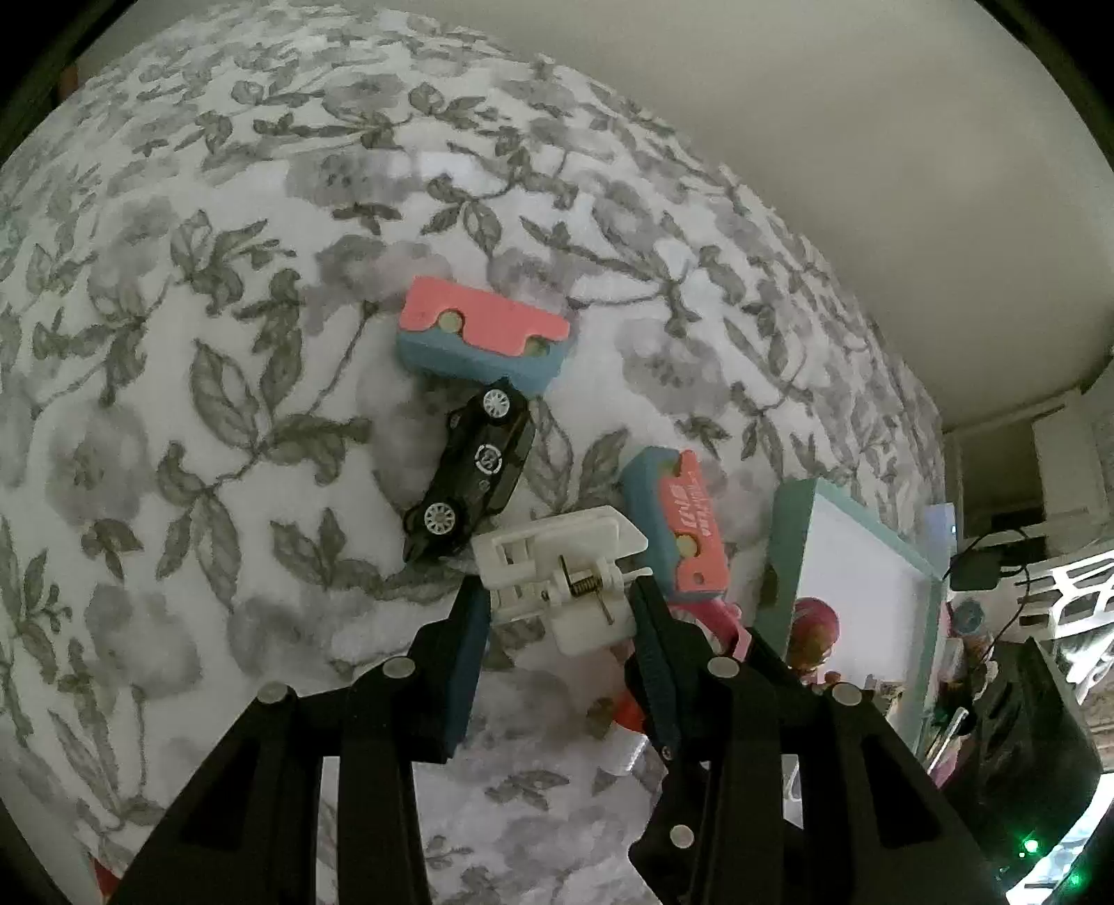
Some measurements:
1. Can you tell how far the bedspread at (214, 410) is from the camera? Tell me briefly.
The bedspread at (214, 410) has a depth from the camera of 12.8 centimeters.
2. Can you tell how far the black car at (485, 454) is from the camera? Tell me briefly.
The black car at (485, 454) has a depth from the camera of 14.1 centimeters.
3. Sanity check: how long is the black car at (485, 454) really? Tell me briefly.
The longest measurement of the black car at (485, 454) is around 6.5 centimeters.
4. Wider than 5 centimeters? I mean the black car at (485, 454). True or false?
False.
